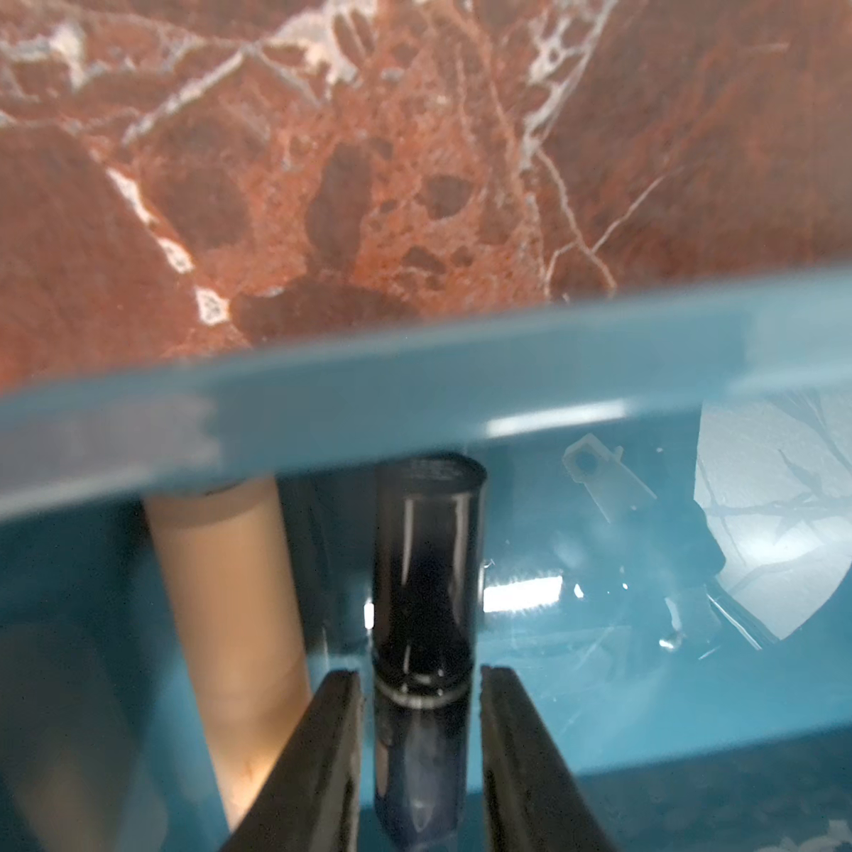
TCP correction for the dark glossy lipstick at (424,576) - 1 millimeter right and 31 millimeters up
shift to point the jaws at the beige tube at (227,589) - 32 millimeters left and 29 millimeters up
